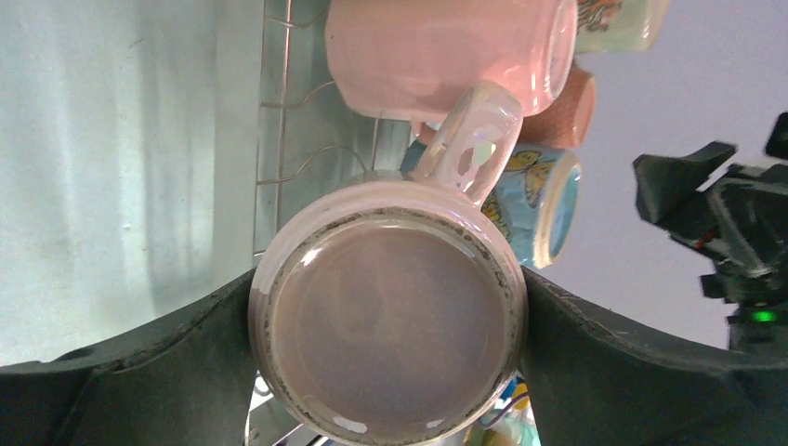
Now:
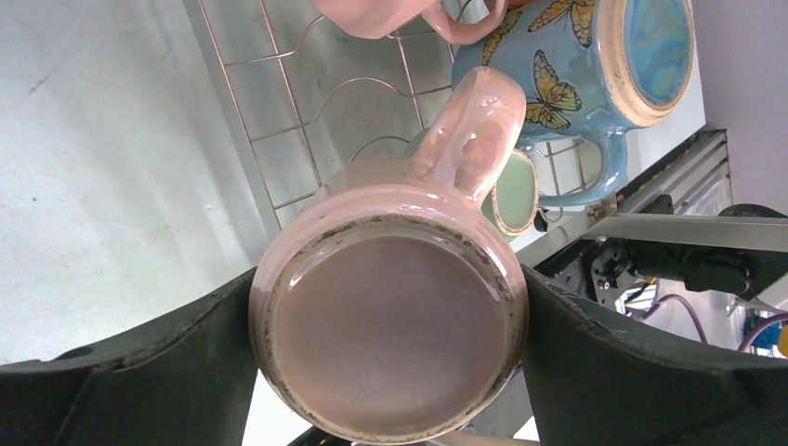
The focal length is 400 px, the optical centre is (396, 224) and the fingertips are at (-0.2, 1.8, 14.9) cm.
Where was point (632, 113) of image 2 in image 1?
[538, 262]
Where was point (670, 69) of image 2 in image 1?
[560, 231]
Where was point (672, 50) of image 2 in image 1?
[564, 217]
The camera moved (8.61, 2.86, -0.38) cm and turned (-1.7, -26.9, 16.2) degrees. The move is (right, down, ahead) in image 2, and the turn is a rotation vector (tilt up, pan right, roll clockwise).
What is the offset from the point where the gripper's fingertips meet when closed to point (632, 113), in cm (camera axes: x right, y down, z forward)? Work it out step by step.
Match in image 1: (538, 262)
Lens distortion: small
Corrected for the turn = (538, 262) rotated by (1.7, 26.9, -16.2) degrees = (819, 172)
Parallax in x = 819 - 632 = 187 px
Pixels from centre = 819 - 396 = 423 px
Depth = (focal length × move right - pixels from centre × move ahead) / parallax = (400 × 8.61 - 423 × (-0.38)) / 187 = (3444 - (-160.74)) / 187 = 3604.74 / 187 = 19.3 cm
Right of the camera = (x - centre x) × depth / focal length = (632 - 396) × 19.3 / 400 = 11.4 cm
Down from the camera = (y - centre y) × depth / focal length = (113 - 224) × 19.3 / 400 = -5.4 cm
Offset = (right, down, depth) - fingertips = (11.4, -5.4, 19.3) - (-0.2, 1.8, 14.9) = (11.6, -7.2, 4.4) cm
Between the fingers? no
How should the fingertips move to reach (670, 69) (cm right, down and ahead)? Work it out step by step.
Match in image 1: (560, 231)
Lens distortion: small
Corrected for the turn = (560, 231) rotated by (1.7, 26.9, -16.2) degrees = (847, 120)
Parallax in x = 847 - 670 = 177 px
Pixels from centre = 847 - 396 = 451 px
Depth = (focal length × move right - pixels from centre × move ahead) / parallax = (400 × 8.61 - 451 × (-0.38)) / 177 = (3444 - (-171.38)) / 177 = 3615.38 / 177 = 20.4 cm
Right of the camera ≈ 14.2 cm
Down from the camera ≈ -8.0 cm
Offset = (right, down, depth) - fingertips = (14.2, -8.0, 20.4) - (-0.2, 1.8, 14.9) = (14.4, -9.8, 5.5) cm
Between the fingers? no
